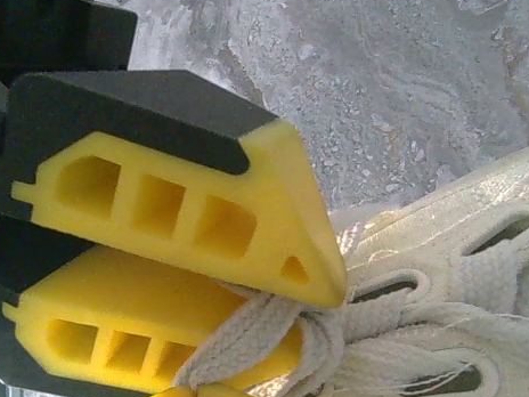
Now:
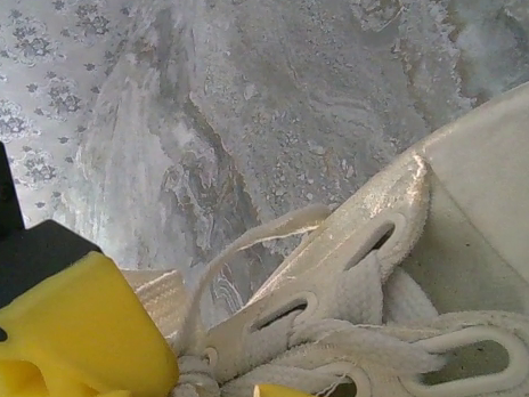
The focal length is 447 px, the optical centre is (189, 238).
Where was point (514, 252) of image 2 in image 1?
out of view
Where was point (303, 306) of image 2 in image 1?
[412, 284]
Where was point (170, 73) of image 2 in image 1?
[206, 15]
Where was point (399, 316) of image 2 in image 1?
[528, 312]
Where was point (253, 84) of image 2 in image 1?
[312, 45]
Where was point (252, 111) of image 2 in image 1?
[306, 72]
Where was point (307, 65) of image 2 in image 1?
[382, 35]
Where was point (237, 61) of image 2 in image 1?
[294, 16]
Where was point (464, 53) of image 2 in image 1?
out of view
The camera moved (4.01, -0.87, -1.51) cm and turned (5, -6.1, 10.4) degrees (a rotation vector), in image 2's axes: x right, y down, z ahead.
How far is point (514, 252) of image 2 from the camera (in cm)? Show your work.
In image 1: out of view, so can't triangulate
Estimated depth ≈ 8.7 cm
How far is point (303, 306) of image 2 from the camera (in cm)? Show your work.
In image 1: (412, 284)
Lens distortion: small
With the camera's turn undone = (412, 284) rotated by (-5, 6.1, -10.4) degrees = (486, 279)
Disparity in x = 486 − 303 = 183 px
Pixels from centre = 486 − 189 = 297 px
Depth = (focal length × move right − pixels from centre × move ahead) / disparity = (447 × 4.01 − 297 × (-1.51)) / 183 = (1792.47 − (-448.47)) / 183 = 2240.94 / 183 = 12.2 cm
